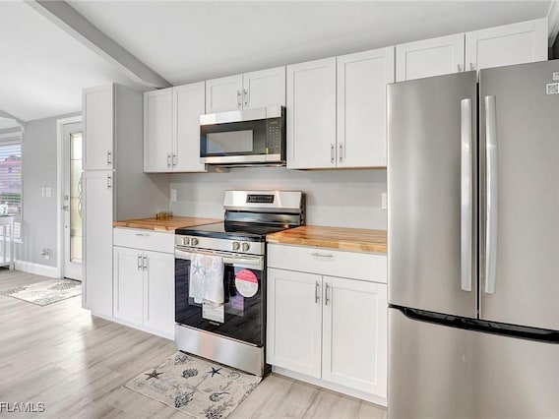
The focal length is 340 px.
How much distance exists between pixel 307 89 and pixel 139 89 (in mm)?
1797

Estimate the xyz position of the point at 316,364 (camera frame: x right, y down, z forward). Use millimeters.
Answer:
(229, 956, 2087)

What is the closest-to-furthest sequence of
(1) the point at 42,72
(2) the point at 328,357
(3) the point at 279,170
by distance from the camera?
(2) the point at 328,357 < (3) the point at 279,170 < (1) the point at 42,72

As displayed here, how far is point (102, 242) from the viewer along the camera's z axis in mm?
3147

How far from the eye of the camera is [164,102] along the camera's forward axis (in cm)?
318

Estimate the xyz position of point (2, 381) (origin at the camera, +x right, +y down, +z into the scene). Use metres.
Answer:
(-1.78, 1.11, 2.25)

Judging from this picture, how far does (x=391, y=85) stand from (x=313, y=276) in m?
1.16

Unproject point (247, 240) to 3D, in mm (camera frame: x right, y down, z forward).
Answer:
(-209, 204, 2241)

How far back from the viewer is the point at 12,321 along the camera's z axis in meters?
3.26

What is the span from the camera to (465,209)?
4.55ft

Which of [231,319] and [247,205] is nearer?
[231,319]

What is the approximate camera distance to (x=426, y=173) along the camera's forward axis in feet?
4.90

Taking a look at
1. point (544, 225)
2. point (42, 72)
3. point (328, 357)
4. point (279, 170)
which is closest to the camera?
point (544, 225)

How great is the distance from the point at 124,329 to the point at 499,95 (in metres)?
3.20

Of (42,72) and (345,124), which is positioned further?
(42,72)

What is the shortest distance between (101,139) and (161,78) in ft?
2.65

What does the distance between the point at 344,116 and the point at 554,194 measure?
52.7 inches

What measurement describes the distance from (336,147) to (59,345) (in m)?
2.64

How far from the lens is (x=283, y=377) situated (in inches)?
89.5

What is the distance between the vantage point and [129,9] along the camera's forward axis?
2497mm

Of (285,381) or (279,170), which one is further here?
(279,170)

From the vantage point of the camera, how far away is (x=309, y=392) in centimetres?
210

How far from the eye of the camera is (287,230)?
8.21 ft
